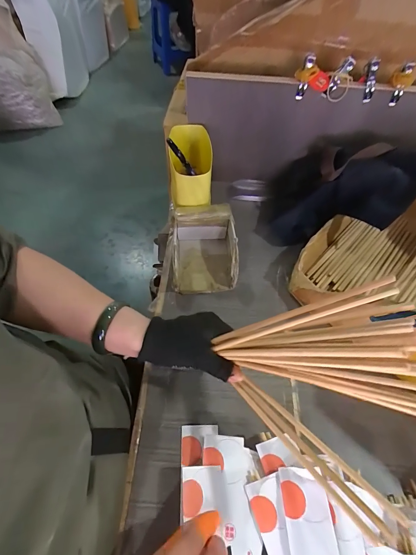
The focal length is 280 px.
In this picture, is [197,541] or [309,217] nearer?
[197,541]

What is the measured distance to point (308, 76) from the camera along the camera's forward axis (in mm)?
457

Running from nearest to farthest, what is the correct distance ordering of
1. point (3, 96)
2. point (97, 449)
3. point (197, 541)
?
point (197, 541) → point (97, 449) → point (3, 96)

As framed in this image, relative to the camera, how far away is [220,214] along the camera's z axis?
18.62 inches

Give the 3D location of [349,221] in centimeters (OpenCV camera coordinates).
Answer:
(27.2, -10.8, 53.5)

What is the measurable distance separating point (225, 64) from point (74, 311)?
54.9 centimetres

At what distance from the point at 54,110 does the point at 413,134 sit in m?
1.841

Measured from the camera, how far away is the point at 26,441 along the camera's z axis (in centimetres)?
20.8

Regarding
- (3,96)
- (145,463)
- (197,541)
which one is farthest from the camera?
(3,96)

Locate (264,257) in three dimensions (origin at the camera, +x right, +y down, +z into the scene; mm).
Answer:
(104, -37, 512)

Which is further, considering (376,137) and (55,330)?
(376,137)

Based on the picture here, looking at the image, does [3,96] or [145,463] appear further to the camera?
[3,96]

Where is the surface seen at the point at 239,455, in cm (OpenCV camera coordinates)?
(3.6, 20.5, 31.9)

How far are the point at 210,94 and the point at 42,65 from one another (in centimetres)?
147.6

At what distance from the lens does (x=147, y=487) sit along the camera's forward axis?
31.4cm

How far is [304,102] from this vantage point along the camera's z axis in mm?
488

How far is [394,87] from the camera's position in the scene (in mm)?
458

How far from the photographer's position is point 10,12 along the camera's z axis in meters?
1.286

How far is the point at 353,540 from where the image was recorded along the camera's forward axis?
0.253 meters

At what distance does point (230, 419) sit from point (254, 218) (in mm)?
360

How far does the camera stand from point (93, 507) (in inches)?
9.95

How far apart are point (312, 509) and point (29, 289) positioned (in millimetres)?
372

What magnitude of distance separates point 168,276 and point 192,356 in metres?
0.173
